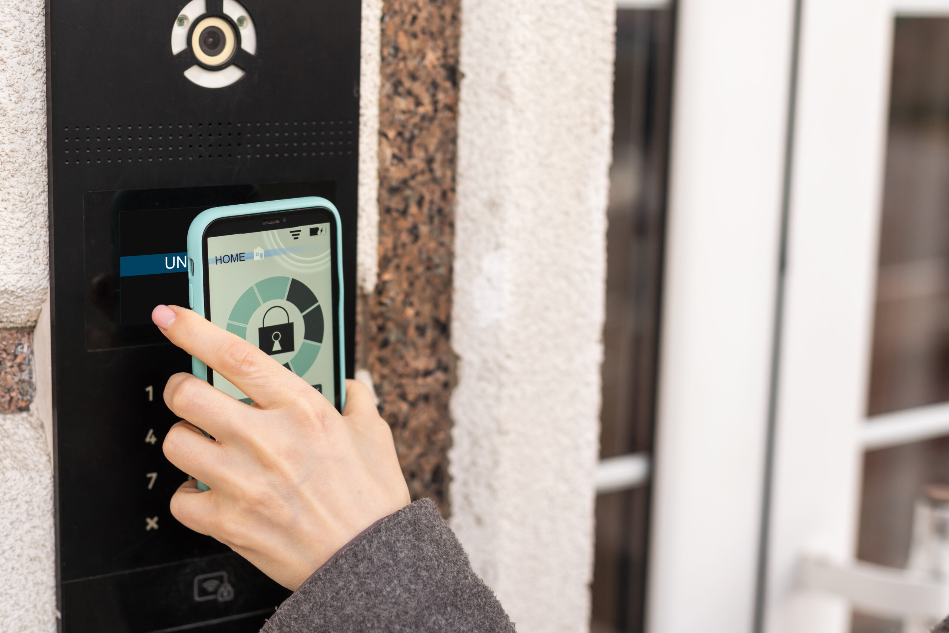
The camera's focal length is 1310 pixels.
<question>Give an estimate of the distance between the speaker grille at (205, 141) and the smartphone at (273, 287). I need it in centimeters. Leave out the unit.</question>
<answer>8.7</answer>
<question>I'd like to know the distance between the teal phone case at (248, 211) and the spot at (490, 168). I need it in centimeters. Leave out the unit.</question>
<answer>18.1</answer>
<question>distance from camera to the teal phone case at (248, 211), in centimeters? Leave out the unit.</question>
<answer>66.2</answer>
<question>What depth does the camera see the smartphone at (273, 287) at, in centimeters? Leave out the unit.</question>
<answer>67.7</answer>
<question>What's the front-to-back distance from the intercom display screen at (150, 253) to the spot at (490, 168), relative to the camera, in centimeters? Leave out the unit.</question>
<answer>11.5</answer>
